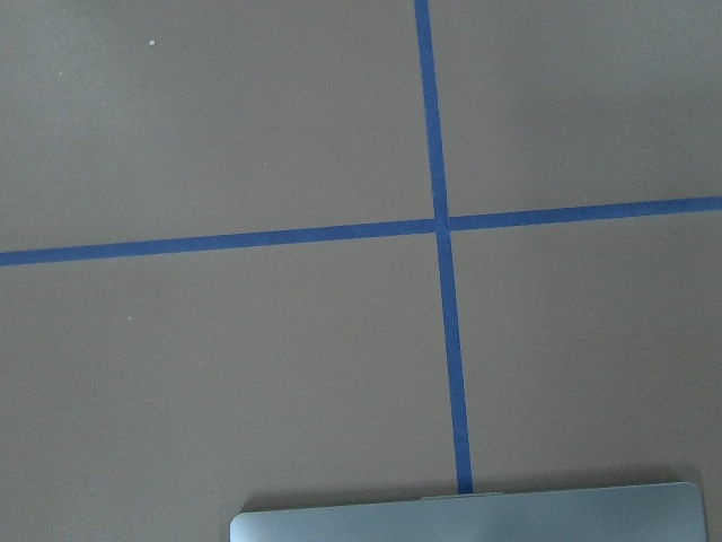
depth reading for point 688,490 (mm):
339
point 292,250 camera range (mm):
366
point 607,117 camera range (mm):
364
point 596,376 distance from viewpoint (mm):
354
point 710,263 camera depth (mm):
355
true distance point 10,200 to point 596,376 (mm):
430
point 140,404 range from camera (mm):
364
